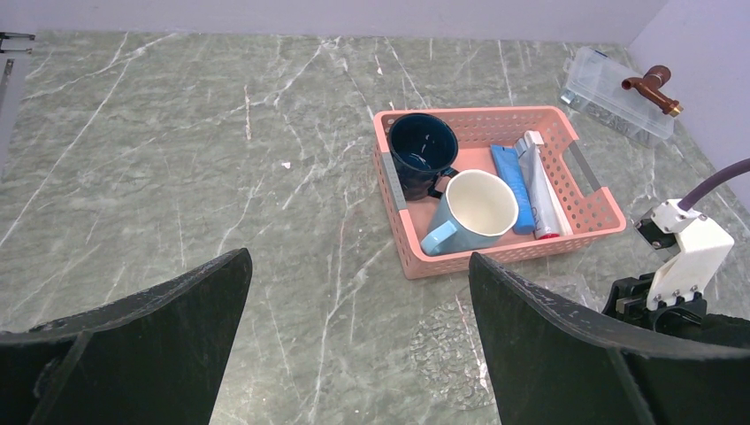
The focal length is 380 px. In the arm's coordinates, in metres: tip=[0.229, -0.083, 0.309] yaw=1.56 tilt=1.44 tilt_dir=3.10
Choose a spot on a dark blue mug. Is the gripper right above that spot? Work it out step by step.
Dark blue mug: pixel (423, 142)
Spot straight below the gripper: (306, 376)
Gap right in the picture ≈ 0.122 m
Gap up in the picture ≈ 0.290 m
Picture right, in the arm's axes = (cos(yaw), sin(yaw)) = (cos(1.56), sin(1.56)) = (0.011, 1.000)
Picture up, in the arm's axes = (-sin(yaw), cos(yaw)) = (-1.000, 0.011)
Move = gap right · picture right + gap up · picture up = 0.122 · (0.011, 1.000) + 0.290 · (-1.000, 0.011) = (-0.289, 0.125) m
Target = tip + move = (0.229, -0.083) + (-0.289, 0.125) = (-0.060, 0.042) m
Distance to move = √((-0.289)² + 0.125²) = 0.315 m
Lined up (within 0.02 m)? 0.315 ≥ 0.02, so no
